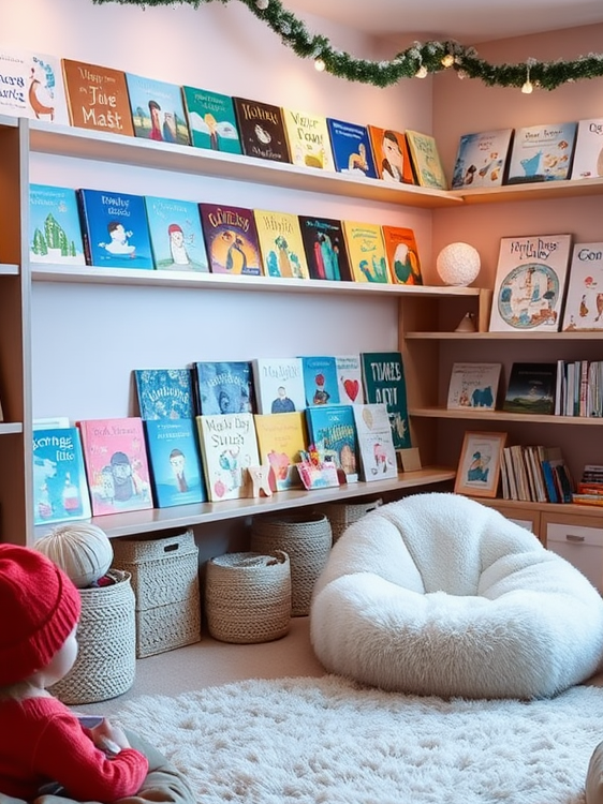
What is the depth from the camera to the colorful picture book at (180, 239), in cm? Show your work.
Edge pixels: (171, 199), (182, 271)
Physical size across the line of sight ≈ 25.8 cm
Size in the image = √((182 - 171)² + (271 - 199)²) = 73 px
Focal length ≈ 1090 px
Distance = focal length · physical size / size in the image = 1090 · 25.8 / 73 = 385.2 cm
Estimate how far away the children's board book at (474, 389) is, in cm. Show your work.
Edge pixels: (448, 386), (499, 386)
Physical size across the line of sight ≈ 23.2 cm
Size in the image = 499 - 448 = 51 px
Distance = focal length · physical size / size in the image = 1090 · 23.2 / 51 = 495.8 cm
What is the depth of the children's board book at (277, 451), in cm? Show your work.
Edge pixels: (277, 413), (288, 489)
Physical size across the line of sight ≈ 30.4 cm
Size in the image = √((288 - 277)² + (489 - 413)²) = 77 px
Distance = focal length · physical size / size in the image = 1090 · 30.4 / 77 = 430.3 cm
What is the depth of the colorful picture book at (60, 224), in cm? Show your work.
Edge pixels: (57, 186), (57, 263)
Physical size across the line of sight ≈ 24.8 cm
Size in the image = 263 - 186 = 77 px
Distance = focal length · physical size / size in the image = 1090 · 24.8 / 77 = 351.1 cm
